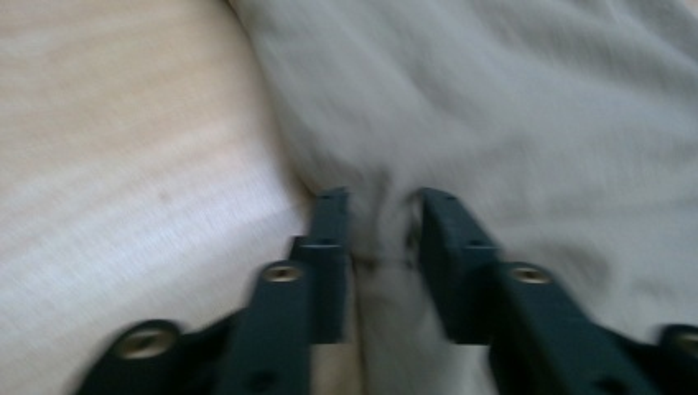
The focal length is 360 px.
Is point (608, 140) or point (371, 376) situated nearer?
point (371, 376)

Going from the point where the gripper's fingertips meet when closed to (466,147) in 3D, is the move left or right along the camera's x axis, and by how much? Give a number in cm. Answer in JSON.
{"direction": "right", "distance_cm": 3.7}

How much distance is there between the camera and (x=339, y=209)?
0.091m

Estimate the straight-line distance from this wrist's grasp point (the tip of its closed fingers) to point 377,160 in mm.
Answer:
21

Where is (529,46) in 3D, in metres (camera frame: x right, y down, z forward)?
(0.094, -0.079, 0.186)

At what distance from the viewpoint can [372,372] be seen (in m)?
0.090

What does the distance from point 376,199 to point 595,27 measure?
180mm

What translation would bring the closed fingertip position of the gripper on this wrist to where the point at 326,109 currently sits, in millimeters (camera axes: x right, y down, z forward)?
(-18, -39, 13)

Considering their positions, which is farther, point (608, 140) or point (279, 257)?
point (608, 140)

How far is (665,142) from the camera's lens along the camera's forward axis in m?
0.178

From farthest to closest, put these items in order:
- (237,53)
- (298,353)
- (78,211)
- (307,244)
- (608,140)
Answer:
(608,140), (237,53), (78,211), (307,244), (298,353)

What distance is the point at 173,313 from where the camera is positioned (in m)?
0.104

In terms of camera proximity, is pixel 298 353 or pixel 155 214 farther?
pixel 155 214

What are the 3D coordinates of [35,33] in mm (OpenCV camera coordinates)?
(-117, -61, 132)

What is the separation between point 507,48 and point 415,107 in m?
0.077

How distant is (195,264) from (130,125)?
56mm

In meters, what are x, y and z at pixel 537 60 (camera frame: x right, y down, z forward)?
(0.098, -0.072, 0.185)

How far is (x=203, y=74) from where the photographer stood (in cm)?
14.0

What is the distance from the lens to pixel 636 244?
0.475ft

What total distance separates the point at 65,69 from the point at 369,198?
0.395 feet

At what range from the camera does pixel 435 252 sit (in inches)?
3.39

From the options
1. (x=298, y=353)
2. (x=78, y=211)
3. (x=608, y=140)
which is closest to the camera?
(x=298, y=353)

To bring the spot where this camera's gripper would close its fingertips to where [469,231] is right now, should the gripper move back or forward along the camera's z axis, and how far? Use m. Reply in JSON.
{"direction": "back", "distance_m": 0.033}

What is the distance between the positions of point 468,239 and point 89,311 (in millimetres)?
104

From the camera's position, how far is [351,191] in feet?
0.364

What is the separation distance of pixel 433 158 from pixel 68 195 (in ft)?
0.399

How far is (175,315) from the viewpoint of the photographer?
4.09 inches
